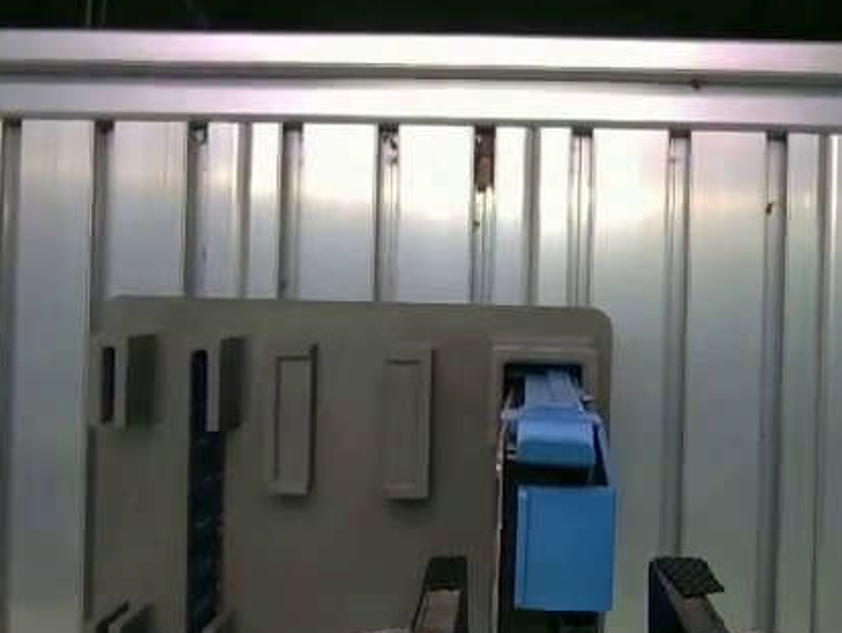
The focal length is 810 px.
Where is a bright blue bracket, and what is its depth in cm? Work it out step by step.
Location: (564, 522)
Edges: (518, 494), (615, 489)
Span in the image = √((615 - 518)² + (494 - 489)²) = 97 px
True span ≈ 2.1 cm
Distance from the camera = focal length × true span / span in the image = 810 × 2.1 / 97 = 17.5 cm
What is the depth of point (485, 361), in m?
0.322
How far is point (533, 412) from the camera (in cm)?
19.1
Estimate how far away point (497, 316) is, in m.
0.323
